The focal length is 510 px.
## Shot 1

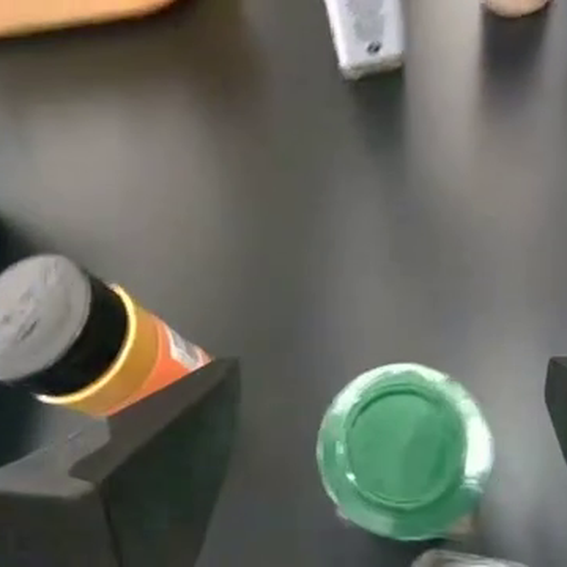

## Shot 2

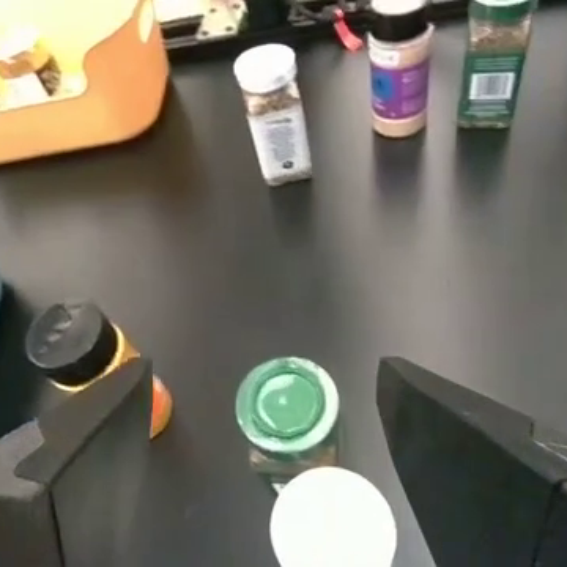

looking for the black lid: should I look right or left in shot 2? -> left
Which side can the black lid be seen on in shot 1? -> left
